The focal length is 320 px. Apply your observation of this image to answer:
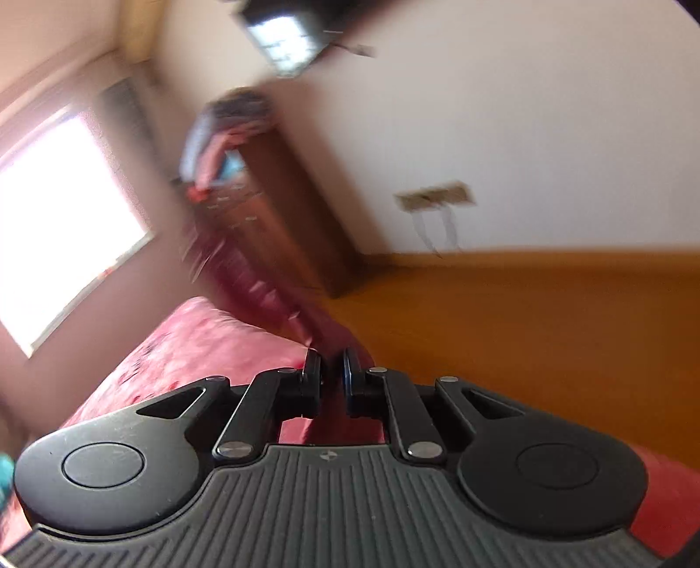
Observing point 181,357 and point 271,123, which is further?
point 271,123

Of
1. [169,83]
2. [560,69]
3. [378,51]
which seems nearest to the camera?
[560,69]

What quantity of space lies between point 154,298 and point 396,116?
6.476 ft

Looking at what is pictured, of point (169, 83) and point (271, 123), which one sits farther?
point (169, 83)

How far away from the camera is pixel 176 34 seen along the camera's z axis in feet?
4.514

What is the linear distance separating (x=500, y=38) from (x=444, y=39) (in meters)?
0.178

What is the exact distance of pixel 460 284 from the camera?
4.157 feet

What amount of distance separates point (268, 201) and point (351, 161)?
44.2cm

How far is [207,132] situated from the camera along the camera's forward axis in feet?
4.293

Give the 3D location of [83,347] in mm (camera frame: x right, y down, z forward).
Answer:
(-1751, 483, 1733)

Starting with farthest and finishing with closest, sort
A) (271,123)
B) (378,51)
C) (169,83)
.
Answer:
(169,83), (271,123), (378,51)

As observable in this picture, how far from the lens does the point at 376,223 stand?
1535mm

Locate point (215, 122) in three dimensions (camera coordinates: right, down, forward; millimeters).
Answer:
(-506, -702, 1236)

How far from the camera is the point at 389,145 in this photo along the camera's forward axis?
1.143 meters

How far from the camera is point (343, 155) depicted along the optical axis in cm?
133.8

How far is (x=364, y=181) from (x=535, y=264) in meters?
0.814

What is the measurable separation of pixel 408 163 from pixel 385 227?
1.373 feet

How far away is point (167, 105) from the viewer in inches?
74.90

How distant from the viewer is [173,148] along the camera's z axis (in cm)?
197.6

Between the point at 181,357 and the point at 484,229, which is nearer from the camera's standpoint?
the point at 181,357

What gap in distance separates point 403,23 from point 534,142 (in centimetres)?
54.3

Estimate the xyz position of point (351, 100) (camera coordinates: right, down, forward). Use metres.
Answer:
(0.089, -0.695, 1.091)

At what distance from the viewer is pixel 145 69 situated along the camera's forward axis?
1.731m
